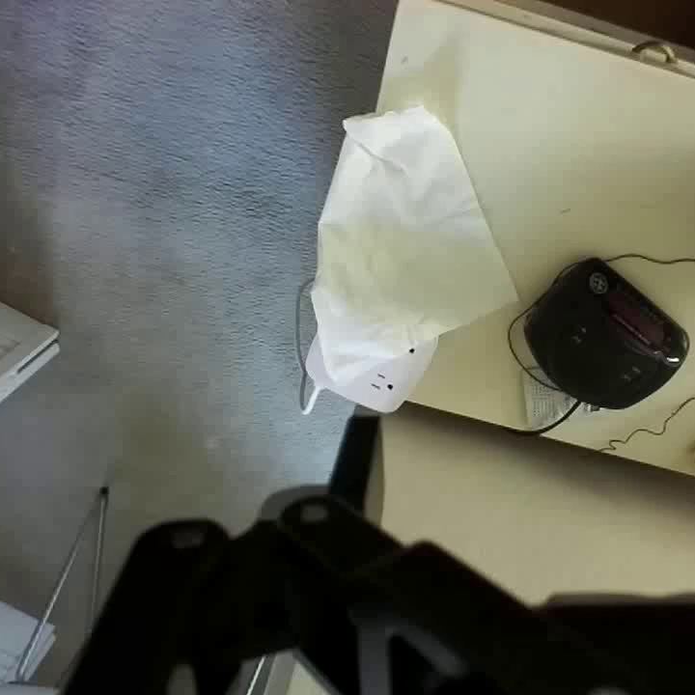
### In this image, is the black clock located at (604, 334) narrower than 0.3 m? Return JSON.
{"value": true}

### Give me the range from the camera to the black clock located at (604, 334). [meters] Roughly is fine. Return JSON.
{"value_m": 0.58}

